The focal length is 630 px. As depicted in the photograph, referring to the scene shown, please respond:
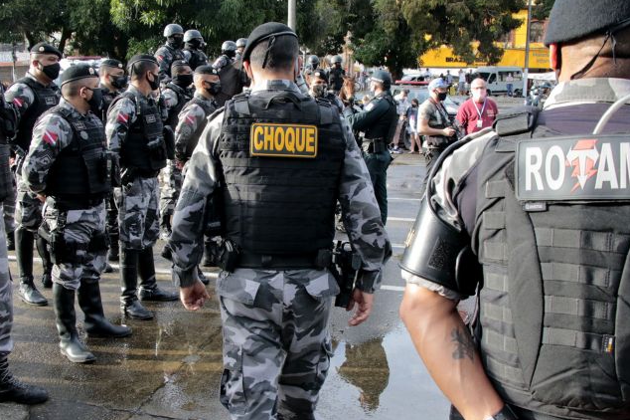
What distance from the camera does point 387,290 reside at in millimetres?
6212

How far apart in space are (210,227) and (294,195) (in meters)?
0.43

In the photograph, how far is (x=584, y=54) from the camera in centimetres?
156

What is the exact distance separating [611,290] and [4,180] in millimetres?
3308

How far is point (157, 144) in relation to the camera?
17.6 feet

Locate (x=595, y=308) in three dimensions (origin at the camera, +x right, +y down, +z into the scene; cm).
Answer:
(61, 21, 142)

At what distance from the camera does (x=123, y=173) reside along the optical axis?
532cm

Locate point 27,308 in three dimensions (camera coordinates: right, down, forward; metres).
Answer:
(-2.48, 0.85, 5.39)

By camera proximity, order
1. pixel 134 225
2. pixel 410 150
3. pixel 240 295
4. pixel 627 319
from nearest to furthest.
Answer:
pixel 627 319, pixel 240 295, pixel 134 225, pixel 410 150

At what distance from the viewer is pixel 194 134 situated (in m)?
5.84

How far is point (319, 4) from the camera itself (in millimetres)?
22679

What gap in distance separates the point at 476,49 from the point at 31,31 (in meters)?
21.2

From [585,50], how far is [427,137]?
7.64m

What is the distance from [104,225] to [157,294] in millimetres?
1161

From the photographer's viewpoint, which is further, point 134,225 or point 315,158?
point 134,225

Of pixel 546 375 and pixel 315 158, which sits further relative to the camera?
pixel 315 158

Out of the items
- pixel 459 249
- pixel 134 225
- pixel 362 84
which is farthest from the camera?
pixel 362 84

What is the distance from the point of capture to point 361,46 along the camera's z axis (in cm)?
3263

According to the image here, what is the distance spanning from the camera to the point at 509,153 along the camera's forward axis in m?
1.53

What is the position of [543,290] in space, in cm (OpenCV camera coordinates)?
(51, 18, 147)

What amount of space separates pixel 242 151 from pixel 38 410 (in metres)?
2.12

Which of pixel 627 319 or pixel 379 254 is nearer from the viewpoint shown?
pixel 627 319

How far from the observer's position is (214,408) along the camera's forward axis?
3.76 meters
